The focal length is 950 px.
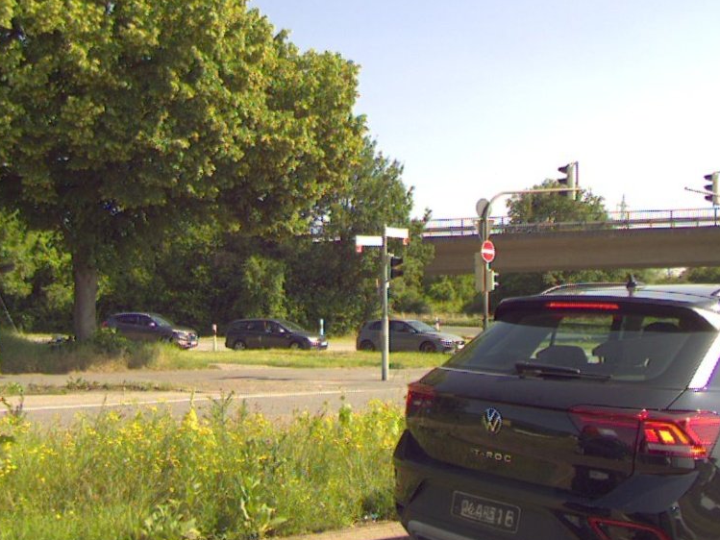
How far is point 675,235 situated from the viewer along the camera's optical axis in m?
64.1

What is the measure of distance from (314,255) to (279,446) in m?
48.3

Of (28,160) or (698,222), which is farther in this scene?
(698,222)

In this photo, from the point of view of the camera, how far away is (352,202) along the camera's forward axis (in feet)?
177

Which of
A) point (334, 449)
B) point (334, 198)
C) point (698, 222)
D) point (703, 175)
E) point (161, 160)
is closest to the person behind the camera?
point (334, 449)

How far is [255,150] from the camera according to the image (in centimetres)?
2263

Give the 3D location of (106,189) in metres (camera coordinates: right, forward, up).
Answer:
(-6.10, 22.11, 1.86)

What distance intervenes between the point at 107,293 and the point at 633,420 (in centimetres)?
5445

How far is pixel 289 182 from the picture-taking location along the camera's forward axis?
24138 millimetres

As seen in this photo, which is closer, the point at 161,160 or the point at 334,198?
the point at 161,160

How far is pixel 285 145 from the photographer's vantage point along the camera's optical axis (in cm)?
2290

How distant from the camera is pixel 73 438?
5693 mm

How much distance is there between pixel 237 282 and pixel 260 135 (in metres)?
31.1

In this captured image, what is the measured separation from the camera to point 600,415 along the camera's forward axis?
3.77 m

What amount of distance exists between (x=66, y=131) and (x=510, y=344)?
17.5m

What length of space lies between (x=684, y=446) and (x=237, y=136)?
19440mm

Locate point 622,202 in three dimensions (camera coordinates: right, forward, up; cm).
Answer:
(1575, 6097, 396)

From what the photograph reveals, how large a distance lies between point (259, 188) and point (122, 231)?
4.94 meters

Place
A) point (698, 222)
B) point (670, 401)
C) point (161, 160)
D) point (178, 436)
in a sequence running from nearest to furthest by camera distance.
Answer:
1. point (670, 401)
2. point (178, 436)
3. point (161, 160)
4. point (698, 222)

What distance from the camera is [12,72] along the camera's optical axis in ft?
67.0

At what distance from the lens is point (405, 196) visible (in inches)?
2220

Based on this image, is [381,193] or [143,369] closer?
[143,369]

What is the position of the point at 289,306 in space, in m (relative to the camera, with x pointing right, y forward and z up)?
(-4.05, 53.10, -1.94)
